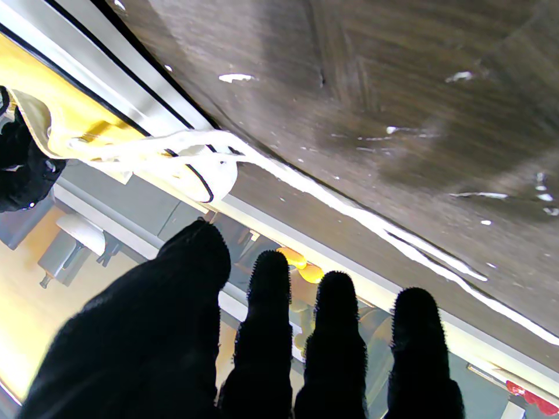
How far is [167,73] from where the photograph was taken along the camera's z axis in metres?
0.17

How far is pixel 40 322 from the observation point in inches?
21.81

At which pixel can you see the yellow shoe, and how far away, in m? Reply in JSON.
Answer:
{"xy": [71, 122], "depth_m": 0.158}

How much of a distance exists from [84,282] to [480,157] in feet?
2.15

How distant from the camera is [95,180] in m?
0.64

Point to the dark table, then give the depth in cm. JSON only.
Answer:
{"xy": [419, 87], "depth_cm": 8.4}

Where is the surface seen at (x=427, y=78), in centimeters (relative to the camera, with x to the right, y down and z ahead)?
(3.5, -3.1, 8.0)

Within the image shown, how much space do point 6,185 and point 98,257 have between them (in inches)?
17.76

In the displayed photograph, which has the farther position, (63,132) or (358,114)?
(63,132)

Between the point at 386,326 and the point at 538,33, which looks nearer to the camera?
the point at 538,33

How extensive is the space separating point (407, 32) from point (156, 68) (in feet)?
0.43

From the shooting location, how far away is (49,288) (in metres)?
0.57

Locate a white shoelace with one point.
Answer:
(361, 217)

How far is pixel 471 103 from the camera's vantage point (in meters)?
0.08

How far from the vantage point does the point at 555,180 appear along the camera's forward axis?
91 millimetres

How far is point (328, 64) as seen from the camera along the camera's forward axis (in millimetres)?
94

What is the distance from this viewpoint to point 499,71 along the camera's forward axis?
0.07 m

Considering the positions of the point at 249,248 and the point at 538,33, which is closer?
the point at 538,33

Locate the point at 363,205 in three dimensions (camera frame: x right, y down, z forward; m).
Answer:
(0.054, -0.002, 0.212)
